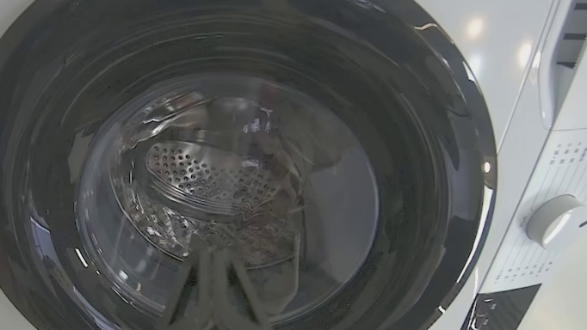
| closer to viewer the surface at column 71, row 141 vs the surface at column 304, row 157 | the surface at column 71, row 141 |
| the surface at column 100, row 215 z-depth | 38.5 cm |
| dist the surface at column 100, row 215 to the surface at column 299, row 288 | 22.4 cm |
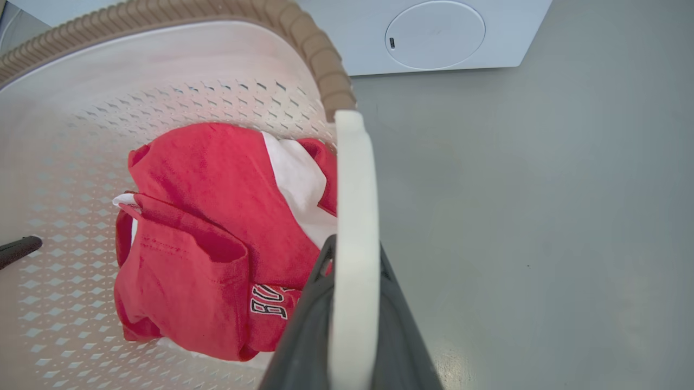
| closer to viewer the surface at column 389, row 48 vs the surface at column 406, row 177 | the surface at column 389, row 48 |
| the surface at column 605, row 64 z-depth | 26.9 cm |
| dist the surface at column 406, row 177 to the surface at column 605, row 64 | 24.4 cm |
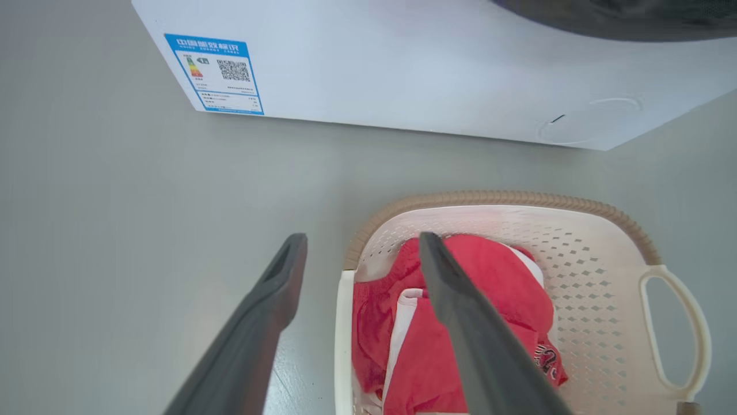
| closer to viewer the surface at column 396, row 17 vs the surface at column 183, row 160 | the surface at column 396, row 17 |
| the surface at column 284, row 85 z-depth | 23.7 cm |
| dist the surface at column 96, row 82 to the surface at column 284, row 85 | 21.9 cm |
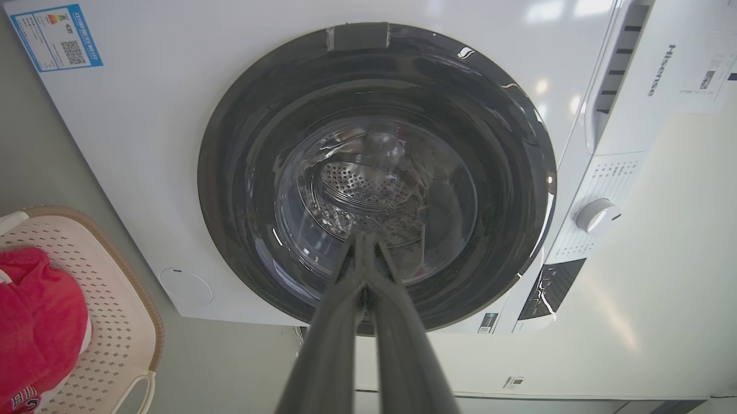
| closer to viewer the surface at column 116, row 184 vs the surface at column 597, row 95 | the surface at column 597, row 95 |
| the surface at column 68, row 250 z-depth | 32.1 cm |
| dist the surface at column 626, row 59 to the surface at column 68, row 250 | 65.6 cm |
